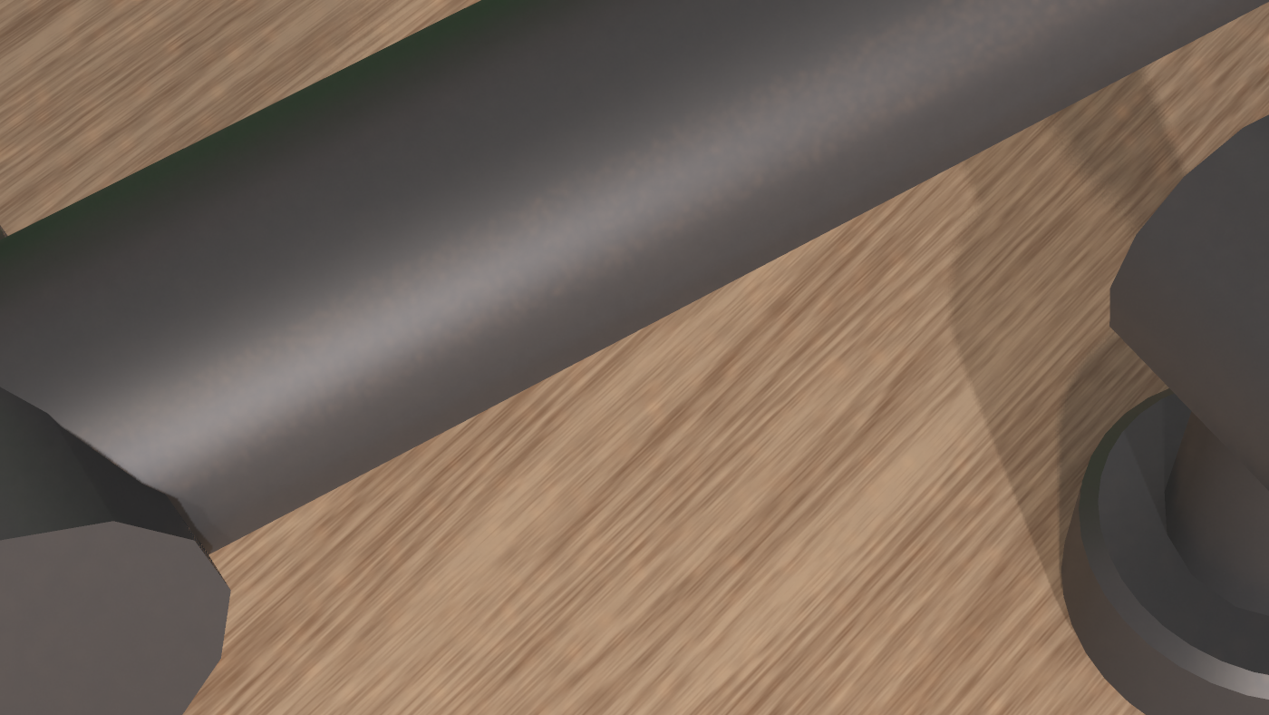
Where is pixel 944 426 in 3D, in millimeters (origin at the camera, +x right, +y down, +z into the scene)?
(82, 18, 628)

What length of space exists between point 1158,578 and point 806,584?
0.09 meters

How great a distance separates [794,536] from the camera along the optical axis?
60.6 centimetres

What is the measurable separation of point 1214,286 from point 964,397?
0.14m

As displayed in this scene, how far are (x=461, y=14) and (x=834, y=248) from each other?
32.9 centimetres

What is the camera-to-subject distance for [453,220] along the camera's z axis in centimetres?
33.0

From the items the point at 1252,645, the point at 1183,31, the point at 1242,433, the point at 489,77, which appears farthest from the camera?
the point at 1252,645

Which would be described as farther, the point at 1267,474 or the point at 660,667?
the point at 660,667

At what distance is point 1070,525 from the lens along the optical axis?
23.37 inches

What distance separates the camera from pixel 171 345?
0.33 metres

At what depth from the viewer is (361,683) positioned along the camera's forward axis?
578 millimetres

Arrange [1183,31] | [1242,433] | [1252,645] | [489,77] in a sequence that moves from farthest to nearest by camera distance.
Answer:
1. [1252,645]
2. [1242,433]
3. [1183,31]
4. [489,77]

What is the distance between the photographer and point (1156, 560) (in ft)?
1.84

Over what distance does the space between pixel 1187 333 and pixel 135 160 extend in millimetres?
322

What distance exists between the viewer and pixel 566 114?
13.10 inches

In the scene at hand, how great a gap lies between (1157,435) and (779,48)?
0.914 ft

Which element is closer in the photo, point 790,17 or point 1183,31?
point 790,17

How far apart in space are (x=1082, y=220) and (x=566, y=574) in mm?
189

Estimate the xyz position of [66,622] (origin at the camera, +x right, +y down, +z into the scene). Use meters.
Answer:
(-0.077, 0.036, 0.322)

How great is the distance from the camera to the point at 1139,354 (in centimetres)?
52.7

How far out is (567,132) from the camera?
0.33m

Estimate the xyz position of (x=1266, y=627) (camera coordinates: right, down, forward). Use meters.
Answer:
(0.148, 0.063, 0.551)
